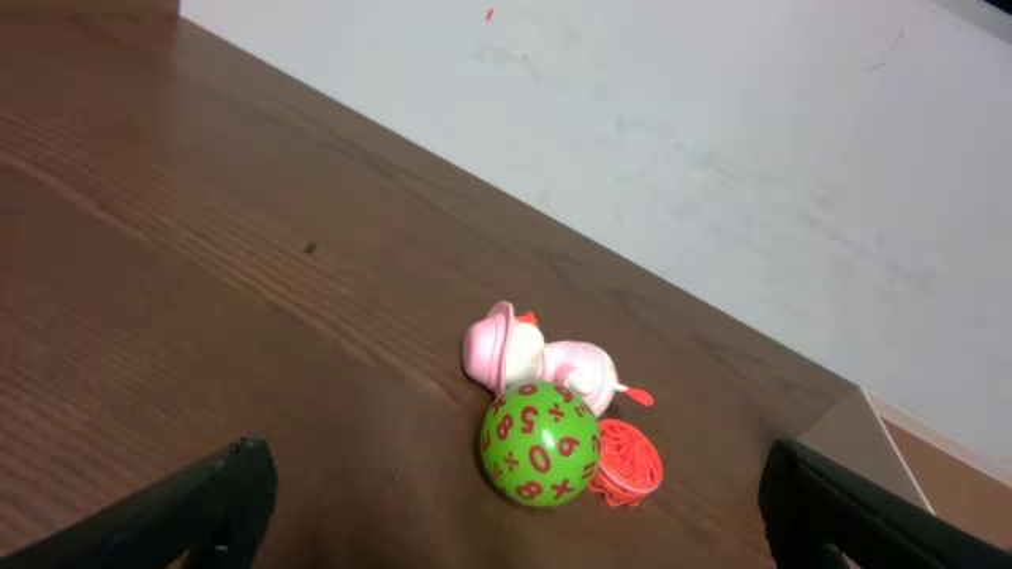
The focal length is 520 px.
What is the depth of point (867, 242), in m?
0.551
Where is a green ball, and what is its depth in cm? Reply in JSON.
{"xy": [539, 441], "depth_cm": 25.2}
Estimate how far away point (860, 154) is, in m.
0.514
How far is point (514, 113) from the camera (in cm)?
57.6
